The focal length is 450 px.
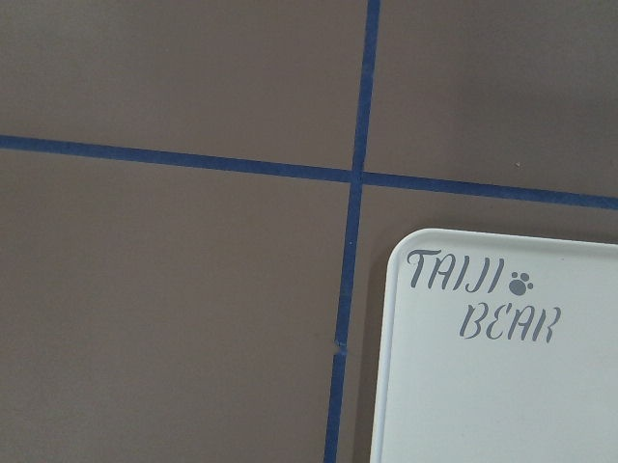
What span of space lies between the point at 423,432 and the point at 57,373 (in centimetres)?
28.9

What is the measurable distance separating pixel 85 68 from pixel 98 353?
0.715 ft

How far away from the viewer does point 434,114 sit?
1.159ft

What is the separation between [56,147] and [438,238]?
30.2 centimetres

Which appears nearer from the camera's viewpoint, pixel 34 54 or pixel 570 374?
pixel 34 54

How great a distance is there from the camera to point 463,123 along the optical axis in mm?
355

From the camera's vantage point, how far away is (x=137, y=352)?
0.35 m

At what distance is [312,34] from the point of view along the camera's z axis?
1.139 feet

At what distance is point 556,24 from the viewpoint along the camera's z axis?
1.166 feet

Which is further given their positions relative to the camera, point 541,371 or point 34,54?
point 541,371

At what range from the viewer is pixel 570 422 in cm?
36.3

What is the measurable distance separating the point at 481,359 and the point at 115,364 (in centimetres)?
28.7

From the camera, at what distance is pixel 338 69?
34.9 centimetres

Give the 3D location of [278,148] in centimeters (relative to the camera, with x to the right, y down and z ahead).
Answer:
(-2.4, -6.7, 34.8)

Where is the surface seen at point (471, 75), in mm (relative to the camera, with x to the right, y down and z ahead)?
(128, -125, 354)

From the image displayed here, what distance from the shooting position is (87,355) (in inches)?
13.61

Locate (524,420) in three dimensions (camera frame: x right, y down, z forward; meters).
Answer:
(0.173, 0.150, 0.361)

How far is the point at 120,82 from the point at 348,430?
0.32m

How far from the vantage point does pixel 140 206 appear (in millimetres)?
345

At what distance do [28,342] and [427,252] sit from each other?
31.6 cm
